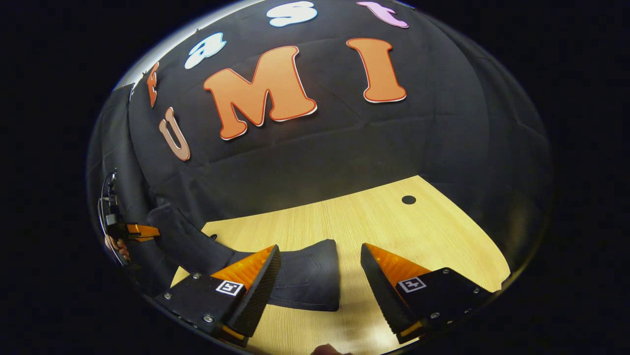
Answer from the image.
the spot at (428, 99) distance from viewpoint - 0.40 m
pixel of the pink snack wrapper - pink snack wrapper not found
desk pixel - (393, 222)
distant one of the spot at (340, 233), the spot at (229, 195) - the spot at (229, 195)
